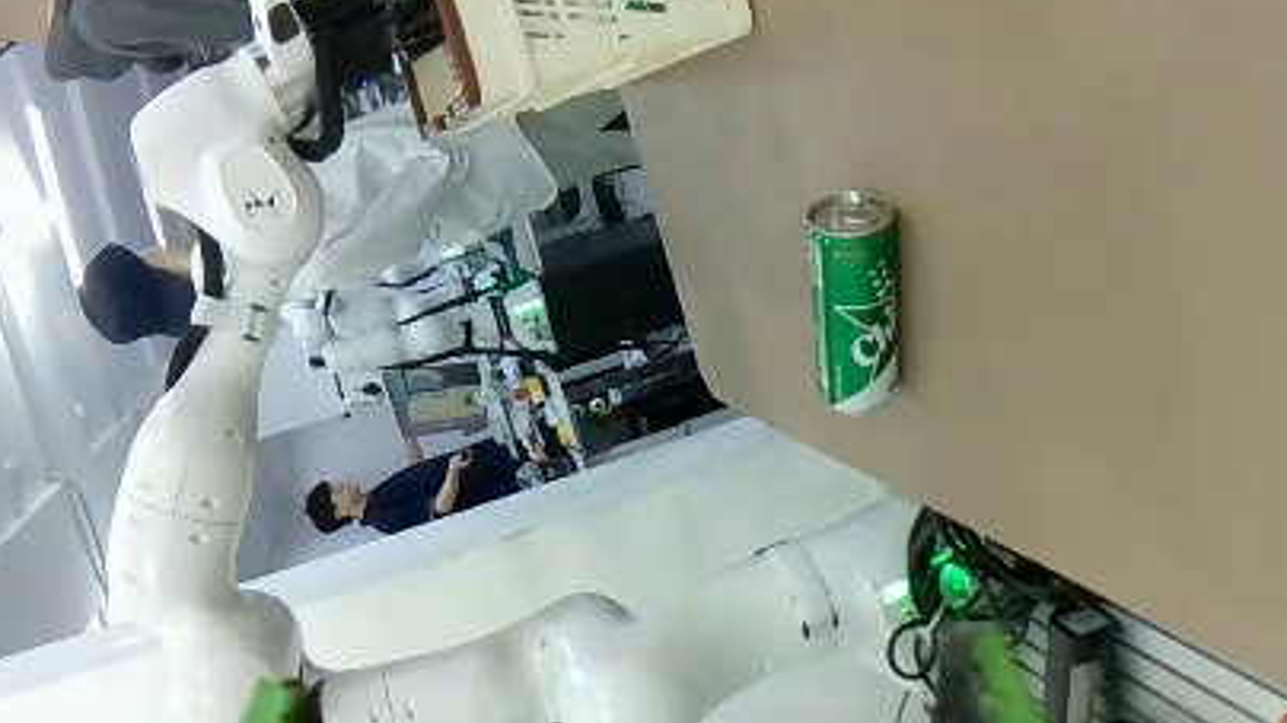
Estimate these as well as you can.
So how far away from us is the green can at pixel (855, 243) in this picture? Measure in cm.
That's 64.7 centimeters.

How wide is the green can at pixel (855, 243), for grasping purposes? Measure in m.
0.050 meters, roughly.

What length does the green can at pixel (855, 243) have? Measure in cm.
I'd guess 13.7 centimeters.

